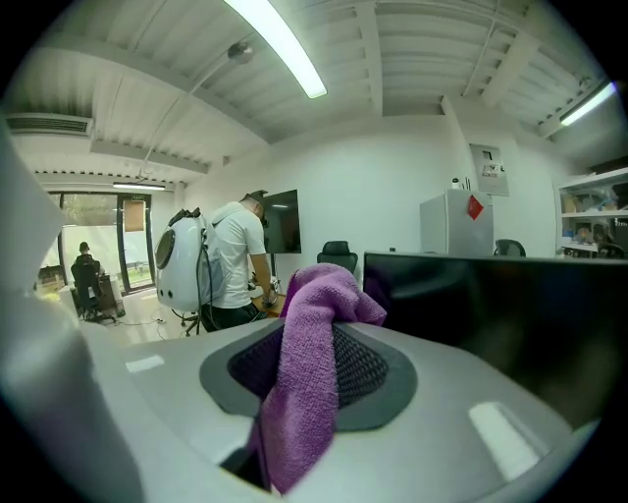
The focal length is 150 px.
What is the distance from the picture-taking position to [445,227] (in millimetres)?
873

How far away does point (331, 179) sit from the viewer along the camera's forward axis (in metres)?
1.652

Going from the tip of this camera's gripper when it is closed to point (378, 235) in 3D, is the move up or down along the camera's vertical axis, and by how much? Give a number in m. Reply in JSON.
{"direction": "up", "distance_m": 0.202}

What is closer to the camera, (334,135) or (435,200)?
(435,200)

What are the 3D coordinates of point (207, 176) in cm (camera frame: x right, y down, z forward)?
(-221.9, -152.2, 251.9)

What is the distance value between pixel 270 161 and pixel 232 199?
0.944 metres

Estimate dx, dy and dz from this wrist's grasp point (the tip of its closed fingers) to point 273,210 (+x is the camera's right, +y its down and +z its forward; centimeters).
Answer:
(-46.1, -49.9, 155.2)

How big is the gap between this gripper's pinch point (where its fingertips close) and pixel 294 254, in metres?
1.836

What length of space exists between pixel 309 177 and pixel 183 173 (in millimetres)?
2965

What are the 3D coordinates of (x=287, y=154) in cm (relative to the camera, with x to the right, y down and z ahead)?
(-36.4, -130.4, 182.4)

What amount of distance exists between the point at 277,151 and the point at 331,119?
2.851ft

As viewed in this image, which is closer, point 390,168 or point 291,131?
point 390,168

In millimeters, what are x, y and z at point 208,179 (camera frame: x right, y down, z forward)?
(-2174, -1443, 2513)

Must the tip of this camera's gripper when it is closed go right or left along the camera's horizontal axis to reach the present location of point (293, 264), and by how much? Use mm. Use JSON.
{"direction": "left", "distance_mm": 253}

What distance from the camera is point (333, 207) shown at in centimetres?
168.3

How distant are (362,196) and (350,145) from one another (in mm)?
656

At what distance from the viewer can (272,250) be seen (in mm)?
1722

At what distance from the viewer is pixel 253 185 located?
2.074 meters

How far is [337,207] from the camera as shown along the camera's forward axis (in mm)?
1667

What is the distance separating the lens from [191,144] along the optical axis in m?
1.673

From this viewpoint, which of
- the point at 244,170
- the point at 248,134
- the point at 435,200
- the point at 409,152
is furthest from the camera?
the point at 244,170

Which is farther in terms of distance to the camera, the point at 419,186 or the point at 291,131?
the point at 291,131

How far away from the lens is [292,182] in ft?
6.016

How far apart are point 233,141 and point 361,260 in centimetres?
262.3

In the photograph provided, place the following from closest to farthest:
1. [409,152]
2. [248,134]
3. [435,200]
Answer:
1. [435,200]
2. [409,152]
3. [248,134]

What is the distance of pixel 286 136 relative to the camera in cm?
180.2

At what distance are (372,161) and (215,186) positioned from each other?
9.041 ft
